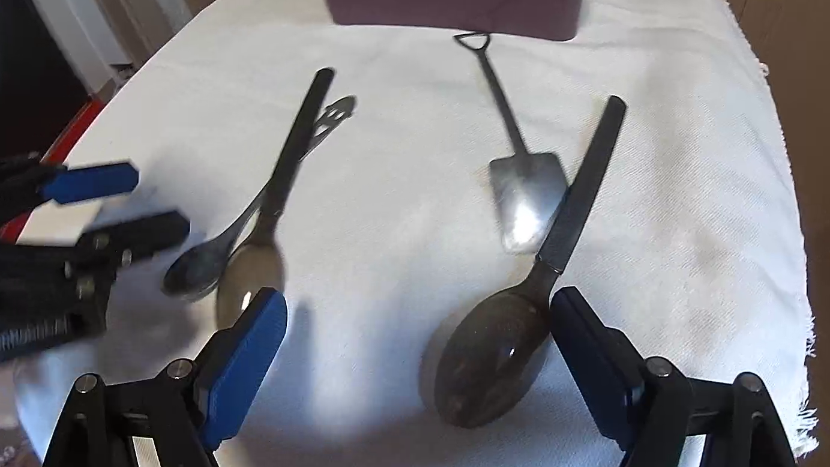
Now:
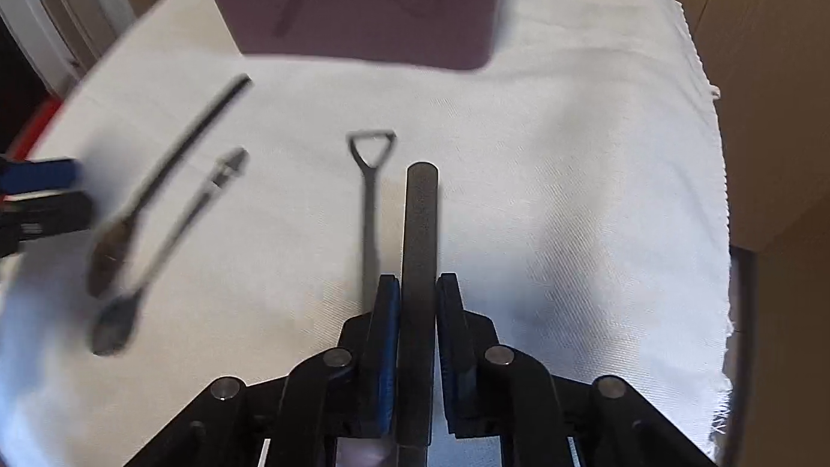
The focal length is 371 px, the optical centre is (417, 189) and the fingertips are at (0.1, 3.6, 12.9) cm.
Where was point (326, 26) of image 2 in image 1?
out of view
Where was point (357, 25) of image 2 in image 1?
out of view
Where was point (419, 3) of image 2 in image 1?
out of view
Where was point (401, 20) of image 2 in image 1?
out of view
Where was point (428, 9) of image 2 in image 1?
out of view
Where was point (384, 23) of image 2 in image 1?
out of view
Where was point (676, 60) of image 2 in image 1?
[732, 40]
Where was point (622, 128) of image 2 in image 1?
[698, 87]
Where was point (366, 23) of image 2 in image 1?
out of view
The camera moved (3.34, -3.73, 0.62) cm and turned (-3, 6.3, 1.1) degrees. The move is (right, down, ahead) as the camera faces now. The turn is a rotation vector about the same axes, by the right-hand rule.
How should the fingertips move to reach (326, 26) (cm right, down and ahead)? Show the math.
Same point in image 1: out of view, so can't triangulate
Estimated depth ≈ 19.2 cm
Right of the camera ≈ -5.2 cm
Down from the camera ≈ -9.3 cm
Offset = (right, down, depth) - fingertips = (-5.2, -9.3, 19.2) - (0.1, 3.6, 12.9) = (-5.3, -12.9, 6.3) cm
Between the fingers? no
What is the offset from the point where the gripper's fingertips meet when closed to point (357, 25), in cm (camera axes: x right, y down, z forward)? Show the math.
Same point in image 1: out of view, so can't triangulate
Estimated depth ≈ 18.8 cm
Right of the camera ≈ -3.3 cm
Down from the camera ≈ -9.0 cm
Offset = (right, down, depth) - fingertips = (-3.3, -9.0, 18.8) - (0.1, 3.6, 12.9) = (-3.4, -12.6, 5.9) cm
Between the fingers? no
